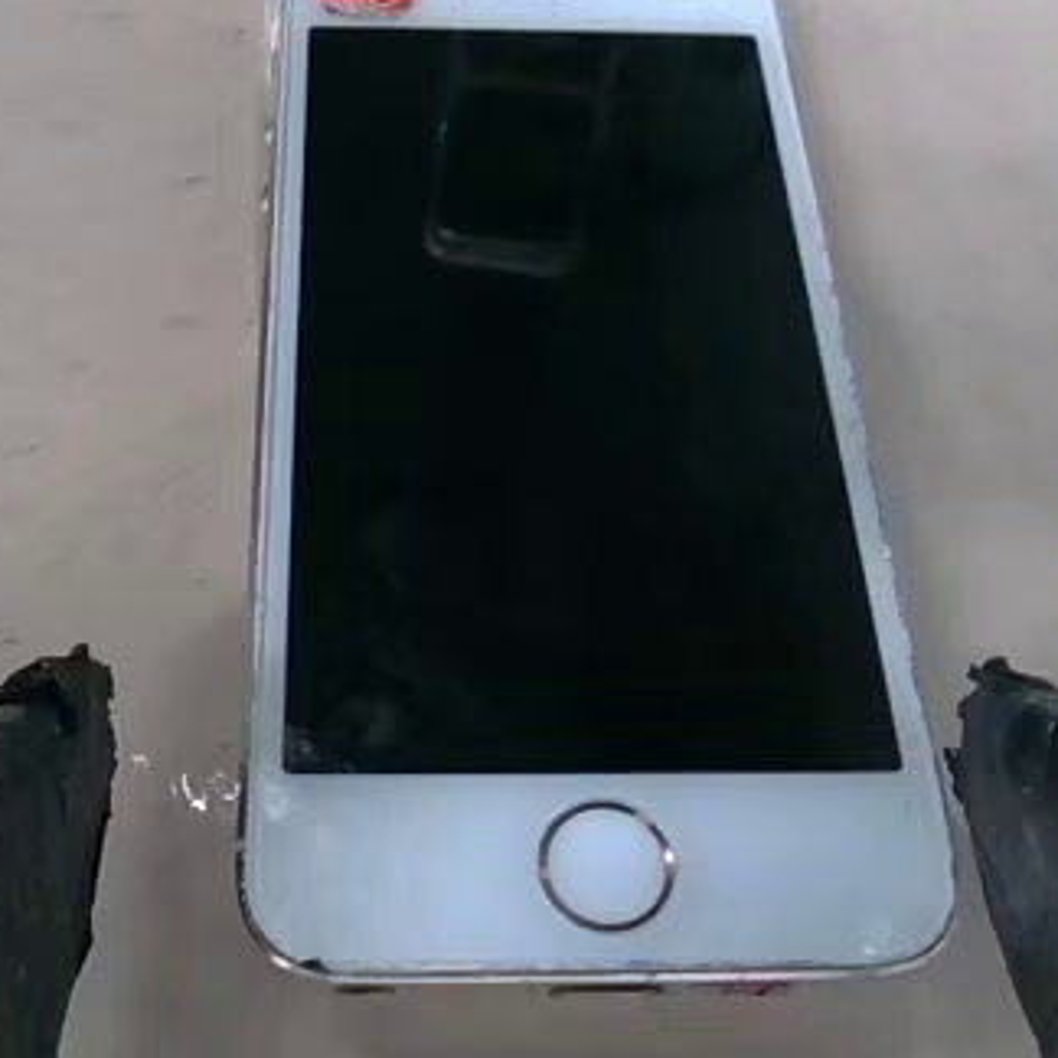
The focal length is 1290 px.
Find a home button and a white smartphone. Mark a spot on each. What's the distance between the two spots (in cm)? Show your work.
Home button: at (605, 860), depth ≈ 9.9 cm
White smartphone: at (592, 729), depth ≈ 10.3 cm
Gap across the image ≈ 1.0 cm
Depth gap = 10.3 - 9.9 = 0.4 cm
Straight-line distance = √(gap across the image² + depth gap²) = √(1.0² + 0.4²) = 1.1 cm
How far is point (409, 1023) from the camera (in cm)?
10.6
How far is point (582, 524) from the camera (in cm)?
10.9
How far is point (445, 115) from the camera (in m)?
0.131
